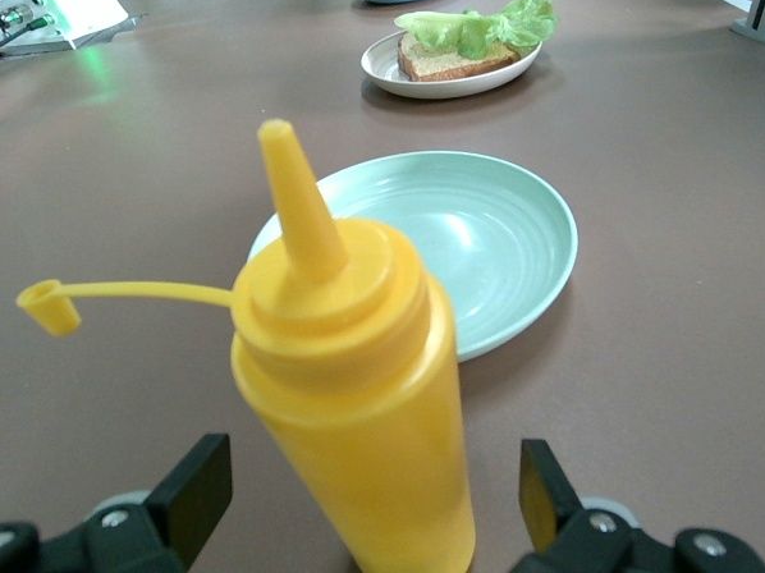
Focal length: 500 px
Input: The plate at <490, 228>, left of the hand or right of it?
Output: Right
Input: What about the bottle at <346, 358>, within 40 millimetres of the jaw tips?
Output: No
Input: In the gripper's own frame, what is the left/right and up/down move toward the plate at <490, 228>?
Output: 6.4 centimetres to the right, 6.7 centimetres up
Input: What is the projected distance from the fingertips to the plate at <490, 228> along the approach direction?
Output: About 17.2 centimetres
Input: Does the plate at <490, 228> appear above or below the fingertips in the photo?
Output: Above
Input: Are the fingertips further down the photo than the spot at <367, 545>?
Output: No
